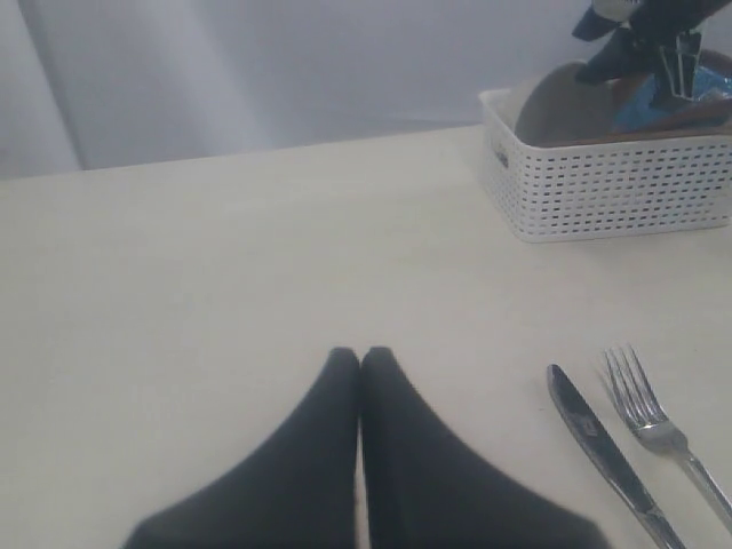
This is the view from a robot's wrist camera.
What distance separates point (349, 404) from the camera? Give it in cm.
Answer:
9.2
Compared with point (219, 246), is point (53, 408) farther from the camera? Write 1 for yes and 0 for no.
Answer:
0
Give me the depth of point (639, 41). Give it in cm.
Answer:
39.9
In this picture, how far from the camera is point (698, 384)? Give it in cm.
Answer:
34.9
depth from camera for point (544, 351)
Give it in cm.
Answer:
37.8
